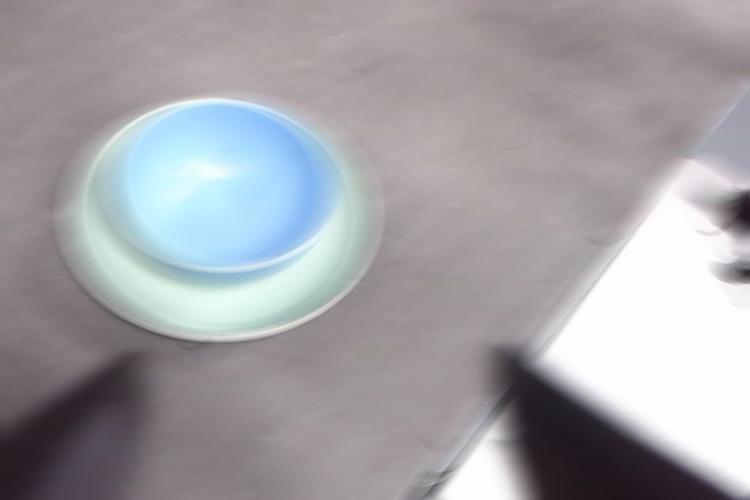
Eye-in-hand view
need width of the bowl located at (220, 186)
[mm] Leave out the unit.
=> 136
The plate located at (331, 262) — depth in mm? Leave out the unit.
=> 425
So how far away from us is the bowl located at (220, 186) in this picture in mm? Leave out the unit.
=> 453
